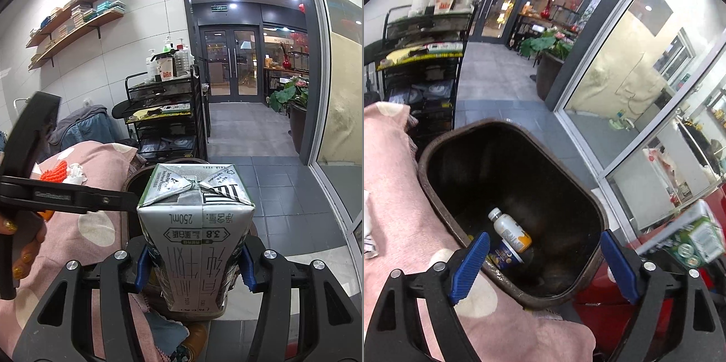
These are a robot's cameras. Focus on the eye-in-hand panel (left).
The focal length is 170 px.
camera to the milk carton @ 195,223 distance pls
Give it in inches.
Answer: Depth: 2.5 inches.
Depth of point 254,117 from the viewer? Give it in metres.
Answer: Somewhere near 2.822 metres.
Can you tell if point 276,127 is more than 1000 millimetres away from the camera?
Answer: Yes
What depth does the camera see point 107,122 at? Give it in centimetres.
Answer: It's about 127.5 centimetres away.
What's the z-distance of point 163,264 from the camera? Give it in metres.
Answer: Close to 0.078 metres.
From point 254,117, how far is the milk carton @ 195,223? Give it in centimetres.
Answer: They're about 328.9 centimetres apart.
